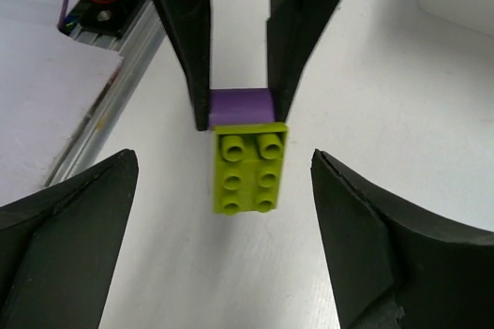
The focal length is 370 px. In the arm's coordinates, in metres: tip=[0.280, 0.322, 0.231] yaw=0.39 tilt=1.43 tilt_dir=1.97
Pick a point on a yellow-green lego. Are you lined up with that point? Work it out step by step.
Yellow-green lego: at (250, 150)
Spot straight below the gripper: (227, 172)
Gap right in the image ≈ 0.011 m
Gap up in the image ≈ 0.008 m
Image right, in the arm's axes = (cos(yaw), sin(yaw)) = (cos(0.39), sin(0.39)) = (0.925, 0.380)
Image up, in the arm's axes = (-sin(yaw), cos(yaw)) = (-0.380, 0.925)
Move = gap right × image right + gap up × image up = 0.011 × (0.925, 0.380) + 0.008 × (-0.380, 0.925) = (0.007, 0.012) m
New position = tip + move = (0.280, 0.322) + (0.007, 0.012) = (0.287, 0.334) m
Length of the move = √(0.007² + 0.012²) = 0.014 m
Lined up (within 0.02 m)? 0.014 < 0.02, so yes
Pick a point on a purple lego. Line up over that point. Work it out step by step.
Purple lego: at (233, 106)
Spot straight below the gripper: (227, 172)
Gap right in the image ≈ 0.003 m
Gap up in the image ≈ 0.033 m
Image right, in the arm's axes = (cos(yaw), sin(yaw)) = (cos(0.39), sin(0.39)) = (0.925, 0.380)
Image up, in the arm's axes = (-sin(yaw), cos(yaw)) = (-0.380, 0.925)
Move = gap right × image right + gap up × image up = 0.003 × (0.925, 0.380) + 0.033 × (-0.380, 0.925) = (-0.010, 0.032) m
New position = tip + move = (0.280, 0.322) + (-0.010, 0.032) = (0.270, 0.354) m
Length of the move = √((-0.010)² + 0.032²) = 0.034 m
Already lined up (within 0.02 m)? 0.034 ≥ 0.02, so no
